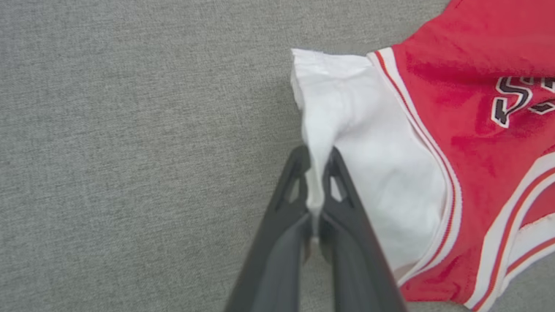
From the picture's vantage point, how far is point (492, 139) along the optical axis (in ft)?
0.725

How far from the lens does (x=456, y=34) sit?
22.2 cm

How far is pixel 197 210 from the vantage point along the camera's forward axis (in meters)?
0.192

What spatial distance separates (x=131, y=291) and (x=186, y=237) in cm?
3.6

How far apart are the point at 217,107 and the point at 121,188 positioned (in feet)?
0.216

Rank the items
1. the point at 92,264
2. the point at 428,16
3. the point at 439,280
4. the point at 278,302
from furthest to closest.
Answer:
the point at 428,16 → the point at 439,280 → the point at 92,264 → the point at 278,302

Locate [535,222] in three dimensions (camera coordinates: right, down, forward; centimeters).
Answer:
(17.0, 4.4, 22.6)

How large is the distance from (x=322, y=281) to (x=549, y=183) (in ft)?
0.538

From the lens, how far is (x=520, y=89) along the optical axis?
8.66 inches

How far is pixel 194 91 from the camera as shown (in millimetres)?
204

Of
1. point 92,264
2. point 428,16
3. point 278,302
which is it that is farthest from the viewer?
point 428,16

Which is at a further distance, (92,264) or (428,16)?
(428,16)

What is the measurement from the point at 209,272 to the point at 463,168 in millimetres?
158

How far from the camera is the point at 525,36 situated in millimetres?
222

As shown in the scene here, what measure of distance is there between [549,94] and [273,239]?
0.777 feet

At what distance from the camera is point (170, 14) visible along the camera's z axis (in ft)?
0.696

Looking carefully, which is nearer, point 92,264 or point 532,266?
point 92,264

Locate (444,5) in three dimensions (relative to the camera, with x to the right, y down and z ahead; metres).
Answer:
(0.122, -0.111, 0.246)

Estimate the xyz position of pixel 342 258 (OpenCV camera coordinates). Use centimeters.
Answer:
(1.3, 2.0, 7.2)

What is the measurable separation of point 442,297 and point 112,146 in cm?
20.0

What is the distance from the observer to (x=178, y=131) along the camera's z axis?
0.198 metres

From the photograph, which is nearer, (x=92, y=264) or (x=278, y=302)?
(x=278, y=302)

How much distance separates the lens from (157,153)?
19.4 cm
